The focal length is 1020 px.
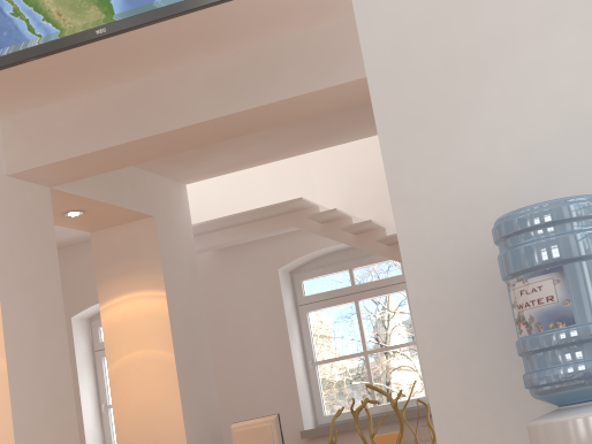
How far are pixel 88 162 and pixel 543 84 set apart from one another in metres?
4.30

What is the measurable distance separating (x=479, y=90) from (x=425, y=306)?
749 millimetres

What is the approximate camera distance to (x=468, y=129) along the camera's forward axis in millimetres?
3388

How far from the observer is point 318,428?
32.9ft

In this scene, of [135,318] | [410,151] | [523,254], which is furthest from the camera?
[135,318]

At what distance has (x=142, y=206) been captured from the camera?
8.69 meters

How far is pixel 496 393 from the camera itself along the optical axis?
3.24 metres

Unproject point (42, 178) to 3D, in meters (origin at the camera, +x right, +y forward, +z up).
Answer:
(-1.73, 7.21, 0.30)

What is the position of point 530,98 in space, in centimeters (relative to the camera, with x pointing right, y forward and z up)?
(78, 332, 41)

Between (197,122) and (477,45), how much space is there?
132 inches

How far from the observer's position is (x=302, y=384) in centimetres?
1039

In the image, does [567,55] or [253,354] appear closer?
[567,55]

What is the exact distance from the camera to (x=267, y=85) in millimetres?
6398

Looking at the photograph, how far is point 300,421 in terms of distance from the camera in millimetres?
10195

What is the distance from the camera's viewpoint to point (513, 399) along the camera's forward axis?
322 centimetres

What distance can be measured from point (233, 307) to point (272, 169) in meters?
1.47

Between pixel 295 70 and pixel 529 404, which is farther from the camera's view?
pixel 295 70

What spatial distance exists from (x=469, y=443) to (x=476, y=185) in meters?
0.84

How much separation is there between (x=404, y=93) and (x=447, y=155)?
270mm

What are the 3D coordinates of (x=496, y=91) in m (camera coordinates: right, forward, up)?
(0.67, 3.37, 0.44)

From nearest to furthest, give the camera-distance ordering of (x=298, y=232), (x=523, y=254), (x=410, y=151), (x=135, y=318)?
1. (x=523, y=254)
2. (x=410, y=151)
3. (x=135, y=318)
4. (x=298, y=232)

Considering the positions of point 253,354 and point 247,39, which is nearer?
point 247,39

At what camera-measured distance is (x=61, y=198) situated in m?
7.80
